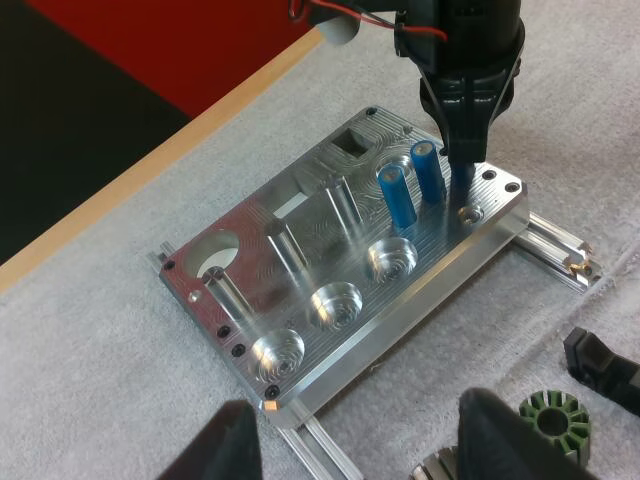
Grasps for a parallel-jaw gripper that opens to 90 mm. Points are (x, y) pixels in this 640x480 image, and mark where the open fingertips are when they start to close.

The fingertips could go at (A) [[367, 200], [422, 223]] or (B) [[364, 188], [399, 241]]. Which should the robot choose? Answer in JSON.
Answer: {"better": "A", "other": "blocked"}

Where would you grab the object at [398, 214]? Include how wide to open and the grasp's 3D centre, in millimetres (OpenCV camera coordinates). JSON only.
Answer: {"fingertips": [[375, 188], [425, 222]], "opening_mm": 53, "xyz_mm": [47, -32, 429]}

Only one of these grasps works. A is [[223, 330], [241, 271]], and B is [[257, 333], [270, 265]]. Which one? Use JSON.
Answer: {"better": "A", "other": "slips"}

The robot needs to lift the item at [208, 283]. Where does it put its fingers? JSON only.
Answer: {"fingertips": [[223, 322], [237, 277]]}

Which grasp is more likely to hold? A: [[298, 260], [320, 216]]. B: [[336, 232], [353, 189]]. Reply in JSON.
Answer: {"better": "B", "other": "finger_hits_object"}

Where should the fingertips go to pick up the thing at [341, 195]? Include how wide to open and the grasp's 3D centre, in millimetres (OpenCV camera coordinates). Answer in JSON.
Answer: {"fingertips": [[320, 220], [369, 200]], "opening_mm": 39, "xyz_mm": [9, -30, 446]}

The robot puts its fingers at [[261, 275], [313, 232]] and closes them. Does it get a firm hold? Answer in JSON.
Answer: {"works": true}

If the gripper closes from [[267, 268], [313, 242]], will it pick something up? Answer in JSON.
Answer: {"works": true}

